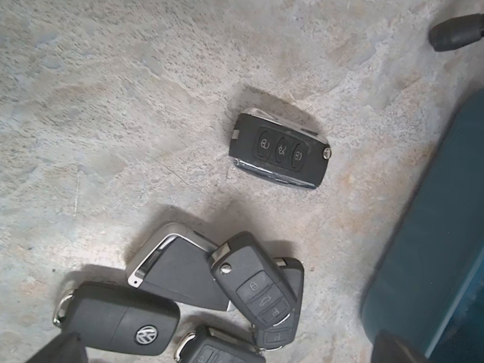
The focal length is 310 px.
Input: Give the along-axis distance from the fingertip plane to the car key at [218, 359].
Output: 0.068 metres.
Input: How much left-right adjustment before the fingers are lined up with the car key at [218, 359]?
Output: Left 0.007 metres.
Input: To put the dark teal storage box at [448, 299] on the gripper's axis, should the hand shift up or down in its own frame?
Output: Down.
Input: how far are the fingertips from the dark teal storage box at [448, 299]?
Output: 0.174 metres.
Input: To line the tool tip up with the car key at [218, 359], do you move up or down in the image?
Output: Down.
